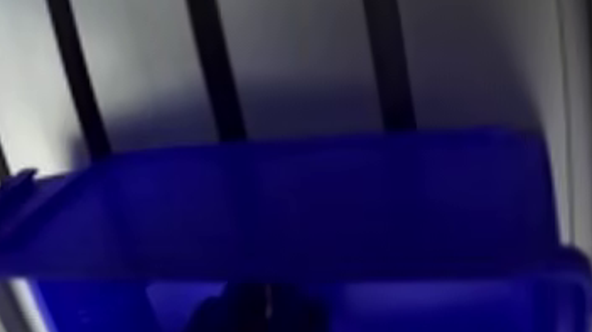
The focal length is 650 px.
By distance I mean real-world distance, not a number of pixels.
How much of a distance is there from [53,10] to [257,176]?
9.3cm

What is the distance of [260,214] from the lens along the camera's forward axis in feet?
0.459

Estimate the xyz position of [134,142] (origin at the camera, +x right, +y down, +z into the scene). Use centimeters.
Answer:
(-5.2, -0.8, 20.3)

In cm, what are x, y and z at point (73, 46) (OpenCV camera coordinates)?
(-7.3, -4.0, 20.1)

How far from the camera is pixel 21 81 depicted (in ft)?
0.679

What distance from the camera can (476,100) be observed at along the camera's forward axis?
166mm

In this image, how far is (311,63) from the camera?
0.175 m

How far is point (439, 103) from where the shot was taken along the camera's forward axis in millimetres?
169

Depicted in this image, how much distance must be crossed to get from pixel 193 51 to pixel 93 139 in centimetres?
5.2

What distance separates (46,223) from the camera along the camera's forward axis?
0.523ft

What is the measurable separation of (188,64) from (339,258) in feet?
0.308

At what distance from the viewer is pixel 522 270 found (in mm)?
101

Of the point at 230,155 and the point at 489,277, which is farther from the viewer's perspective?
the point at 230,155

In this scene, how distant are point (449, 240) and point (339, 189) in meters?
0.037

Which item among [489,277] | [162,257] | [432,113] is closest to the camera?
[489,277]

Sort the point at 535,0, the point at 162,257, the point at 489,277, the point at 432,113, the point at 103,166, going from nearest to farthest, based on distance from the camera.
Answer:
the point at 489,277 → the point at 162,257 → the point at 535,0 → the point at 432,113 → the point at 103,166

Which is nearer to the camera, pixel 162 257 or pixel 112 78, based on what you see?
pixel 162 257

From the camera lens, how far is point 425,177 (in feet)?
0.468

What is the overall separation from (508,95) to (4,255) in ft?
0.439

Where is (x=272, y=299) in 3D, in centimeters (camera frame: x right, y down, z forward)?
(-0.6, 3.4, 16.5)

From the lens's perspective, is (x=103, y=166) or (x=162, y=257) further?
(x=103, y=166)

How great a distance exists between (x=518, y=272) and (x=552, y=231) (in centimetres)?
1.5

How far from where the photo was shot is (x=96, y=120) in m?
0.210
